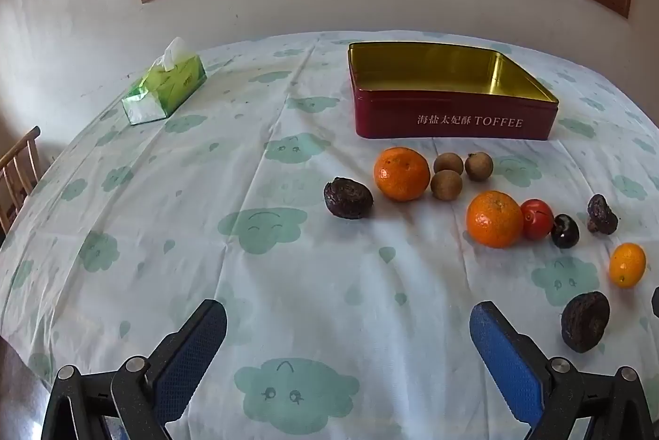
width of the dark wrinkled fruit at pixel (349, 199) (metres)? I'd estimate 0.036 m.
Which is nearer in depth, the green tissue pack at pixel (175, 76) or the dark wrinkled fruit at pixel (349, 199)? The dark wrinkled fruit, by the look of it.
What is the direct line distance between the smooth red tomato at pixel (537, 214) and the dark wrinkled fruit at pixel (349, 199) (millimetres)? That's roughly 137 mm.
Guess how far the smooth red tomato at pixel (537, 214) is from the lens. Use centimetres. That's 17.6 cm.
